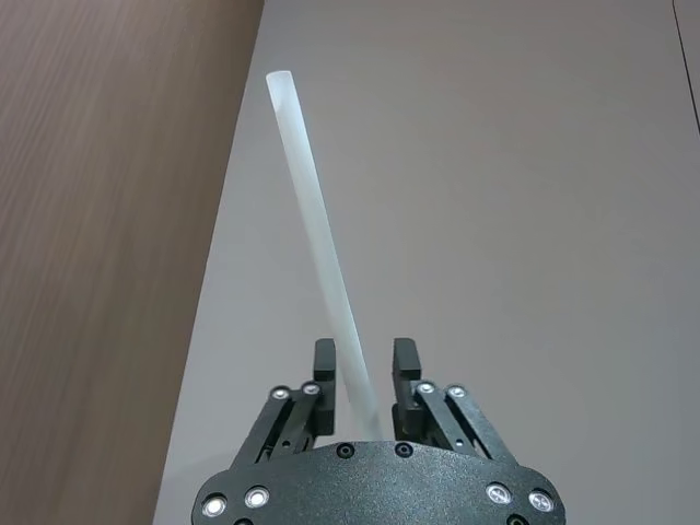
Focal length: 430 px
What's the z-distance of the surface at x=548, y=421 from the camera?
approximately 48.6 cm

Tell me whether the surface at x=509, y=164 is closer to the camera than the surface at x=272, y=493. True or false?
false

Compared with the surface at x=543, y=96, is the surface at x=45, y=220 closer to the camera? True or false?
true

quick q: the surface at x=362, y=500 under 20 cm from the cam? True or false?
true

